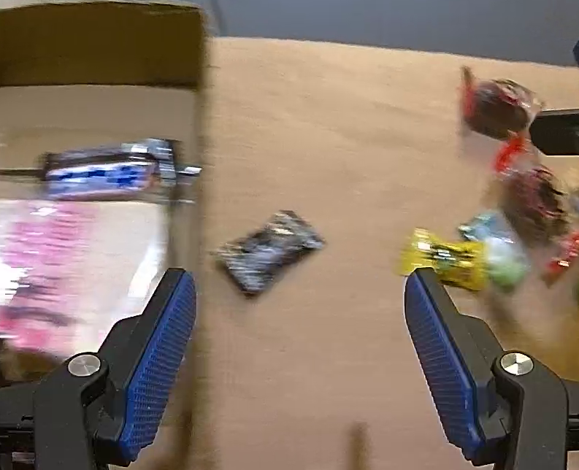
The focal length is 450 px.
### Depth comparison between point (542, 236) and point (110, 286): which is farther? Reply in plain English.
Between point (542, 236) and point (110, 286), the greater distance from the camera belongs to point (542, 236).

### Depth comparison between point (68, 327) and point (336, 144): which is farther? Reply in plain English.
Between point (68, 327) and point (336, 144), the greater distance from the camera belongs to point (336, 144).

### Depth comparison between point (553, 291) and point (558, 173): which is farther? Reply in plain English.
Between point (553, 291) and point (558, 173), the greater distance from the camera belongs to point (558, 173).

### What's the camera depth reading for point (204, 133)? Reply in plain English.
Point (204, 133) sits 10.3 in from the camera.

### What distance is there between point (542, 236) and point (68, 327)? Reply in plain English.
The 3D distance between point (542, 236) and point (68, 327) comes to 10.3 in.

